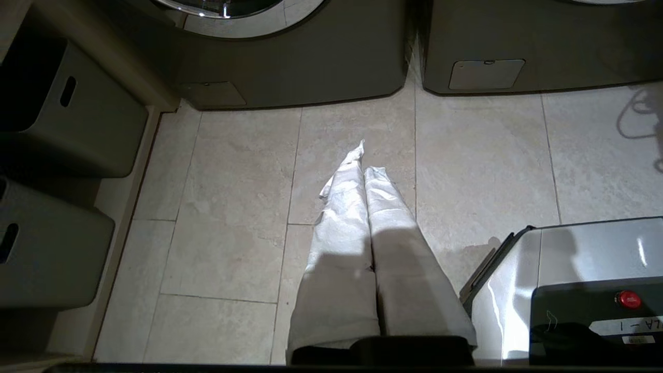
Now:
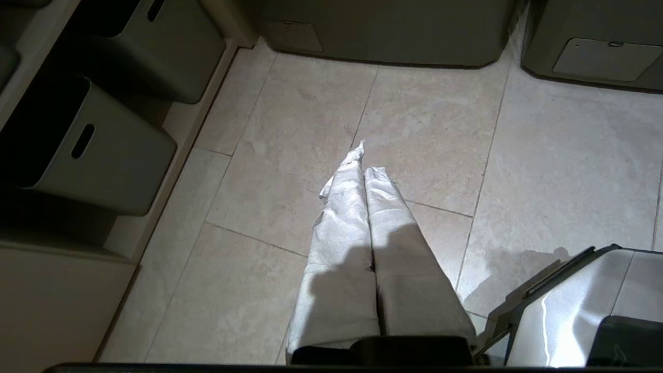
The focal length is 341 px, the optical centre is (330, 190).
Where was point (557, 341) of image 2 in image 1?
[505, 319]
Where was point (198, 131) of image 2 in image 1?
[135, 202]
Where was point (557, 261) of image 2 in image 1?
[492, 249]
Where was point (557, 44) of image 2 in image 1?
[446, 67]
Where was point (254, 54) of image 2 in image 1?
[178, 117]
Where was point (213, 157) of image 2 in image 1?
[155, 225]
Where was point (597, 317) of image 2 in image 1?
[529, 291]
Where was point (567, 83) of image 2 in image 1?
[463, 96]
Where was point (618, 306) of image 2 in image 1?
[541, 277]
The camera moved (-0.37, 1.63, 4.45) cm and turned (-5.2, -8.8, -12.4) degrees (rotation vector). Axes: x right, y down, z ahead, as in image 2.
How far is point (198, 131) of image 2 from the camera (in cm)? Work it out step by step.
Same point in image 1: (135, 202)
Lens distortion: small
Without the rotation = (135, 202) rotated by (5.2, 8.8, 12.4) degrees = (203, 137)
Parallax in y = 137 - 131 = 6 px, too small to triangulate
Depth: about 109.6 cm
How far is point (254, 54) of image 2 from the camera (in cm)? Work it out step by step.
Same point in image 1: (178, 117)
Lens distortion: small
Without the rotation = (178, 117) rotated by (5.2, 8.8, 12.4) degrees = (255, 64)
Parallax in y = 64 - 54 = 10 px
Pixels from centre = 64 - 190 = -126 px
Depth = (focal length * move down - pixels from centre * move ahead) / parallax = (341 * 1.63 - (-126) * 4.45) / 10 = (555.83 - (-560.7)) / 10 = 1116.53 / 10 = 111.7 cm
